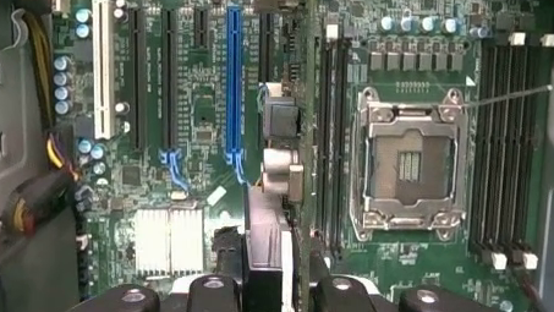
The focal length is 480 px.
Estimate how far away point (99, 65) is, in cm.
29.4
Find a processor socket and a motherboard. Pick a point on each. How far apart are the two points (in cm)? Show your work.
Processor socket: at (407, 162), depth: about 31.5 cm
Motherboard: at (396, 82), depth: about 31.1 cm
Difference across the image: about 5.3 cm
Depth difference = 31.5 - 31.1 = 0.4 cm
Straight-line distance = sqrt(difference across the image^2 + depth difference^2) = sqrt(5.3^2 + 0.4^2) = 5.3 cm
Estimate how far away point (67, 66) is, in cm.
30.2
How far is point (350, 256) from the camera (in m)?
0.322
